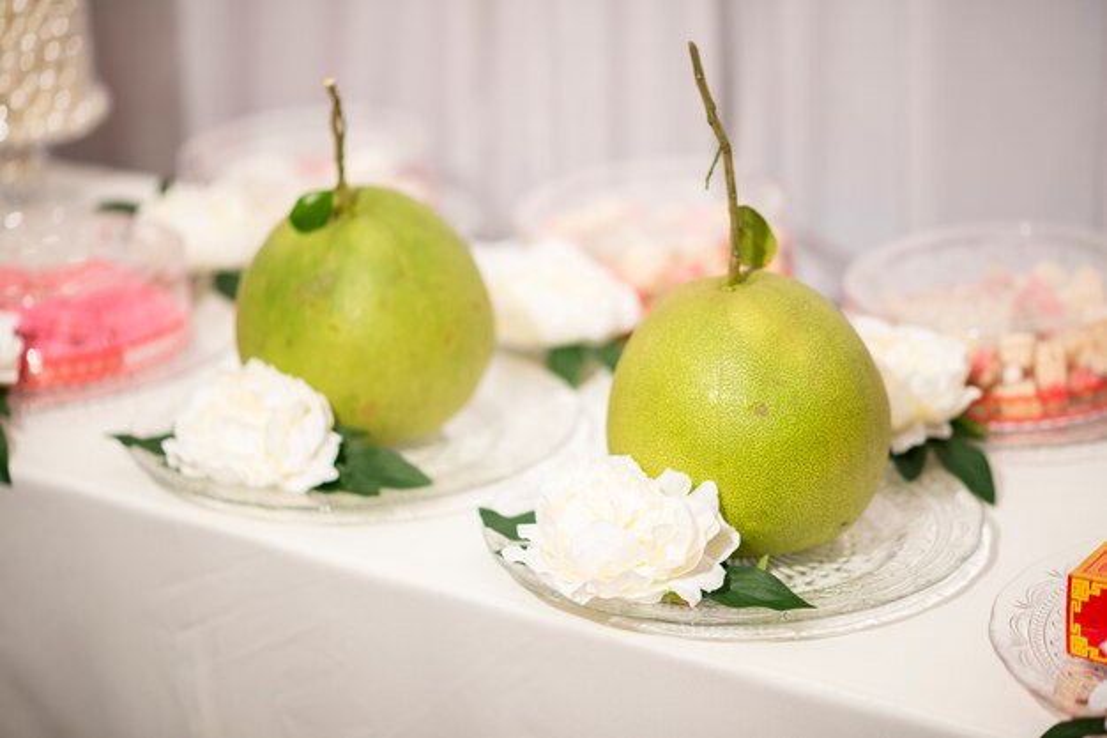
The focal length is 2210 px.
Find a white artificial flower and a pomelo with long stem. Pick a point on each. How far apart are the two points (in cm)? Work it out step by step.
White artificial flower: pixel (626, 535), depth ~ 115.2 cm
Pomelo with long stem: pixel (755, 392), depth ~ 116.9 cm
Offset across the image ~ 10.1 cm
Depth offset = 116.9 - 115.2 = 1.7 cm
Straight-line distance = sqrt(offset across the image**2 + depth offset**2) = sqrt(10.1**2 + 1.7**2) = 10.2 cm
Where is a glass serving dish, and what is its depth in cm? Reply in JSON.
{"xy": [832, 574], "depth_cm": 122.3}
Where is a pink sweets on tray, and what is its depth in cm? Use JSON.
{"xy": [651, 220], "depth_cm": 175.7}
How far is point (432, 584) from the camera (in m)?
1.248
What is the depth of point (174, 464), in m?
1.359
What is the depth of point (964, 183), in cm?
197.8
